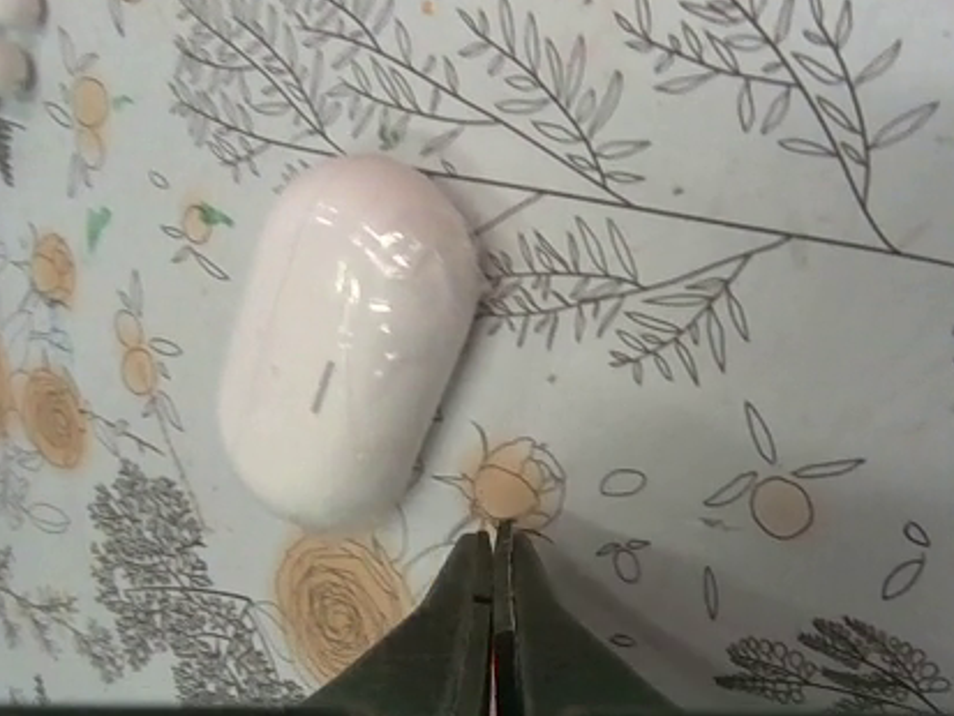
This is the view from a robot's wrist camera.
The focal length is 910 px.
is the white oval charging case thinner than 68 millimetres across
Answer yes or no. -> yes
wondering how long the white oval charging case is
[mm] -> around 63 millimetres
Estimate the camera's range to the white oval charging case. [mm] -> around 139 millimetres
